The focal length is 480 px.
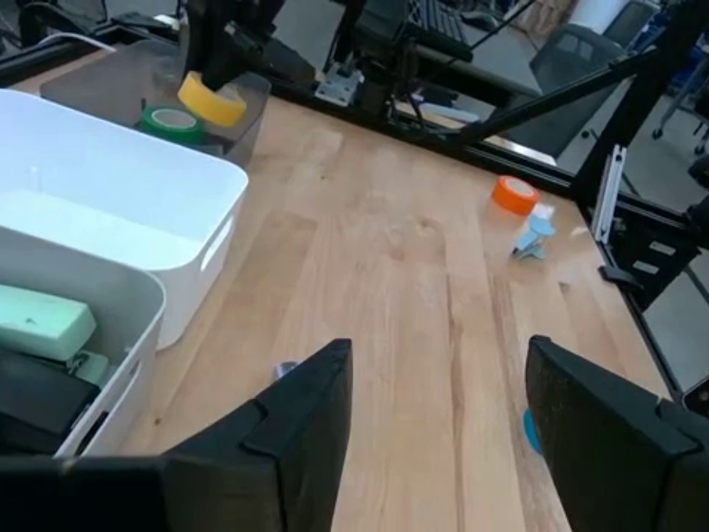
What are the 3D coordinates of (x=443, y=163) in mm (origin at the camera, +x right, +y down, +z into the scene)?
(132, -150, 695)

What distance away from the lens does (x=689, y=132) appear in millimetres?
4714

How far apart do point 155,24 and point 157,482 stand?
82.9cm

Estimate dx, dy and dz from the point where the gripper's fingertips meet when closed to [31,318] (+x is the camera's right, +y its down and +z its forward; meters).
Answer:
(-0.180, 0.006, 0.143)

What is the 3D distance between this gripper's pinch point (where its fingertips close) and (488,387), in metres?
0.29

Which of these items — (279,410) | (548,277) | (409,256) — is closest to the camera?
(279,410)

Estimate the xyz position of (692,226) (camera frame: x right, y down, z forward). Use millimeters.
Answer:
(557, -65, 743)

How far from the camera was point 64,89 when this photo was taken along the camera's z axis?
15.85 inches

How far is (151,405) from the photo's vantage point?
0.29 m

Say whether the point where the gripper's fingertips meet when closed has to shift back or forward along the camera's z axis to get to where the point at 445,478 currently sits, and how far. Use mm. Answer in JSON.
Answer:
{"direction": "forward", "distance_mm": 196}

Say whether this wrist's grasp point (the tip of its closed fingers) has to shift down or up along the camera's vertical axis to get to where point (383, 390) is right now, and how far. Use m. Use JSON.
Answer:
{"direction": "down", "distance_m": 0.070}

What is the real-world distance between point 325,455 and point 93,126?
362 millimetres

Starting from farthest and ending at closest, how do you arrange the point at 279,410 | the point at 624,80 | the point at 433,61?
the point at 433,61 → the point at 624,80 → the point at 279,410

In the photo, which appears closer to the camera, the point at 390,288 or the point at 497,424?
the point at 497,424

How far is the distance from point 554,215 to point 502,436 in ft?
1.40

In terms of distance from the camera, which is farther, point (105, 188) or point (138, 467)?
point (105, 188)

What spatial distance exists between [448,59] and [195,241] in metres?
0.72

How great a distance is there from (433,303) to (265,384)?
0.18 meters

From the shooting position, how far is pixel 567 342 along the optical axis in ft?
1.48

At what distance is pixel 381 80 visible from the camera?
2.260 ft

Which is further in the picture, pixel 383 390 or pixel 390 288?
pixel 390 288

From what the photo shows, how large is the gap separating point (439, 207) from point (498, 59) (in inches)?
26.06

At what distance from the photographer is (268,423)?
6.8 centimetres

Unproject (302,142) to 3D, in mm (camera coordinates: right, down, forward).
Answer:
(-65, -156, 613)

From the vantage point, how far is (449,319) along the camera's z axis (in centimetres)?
42.7

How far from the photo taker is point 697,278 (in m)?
2.67

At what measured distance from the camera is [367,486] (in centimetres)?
28.5
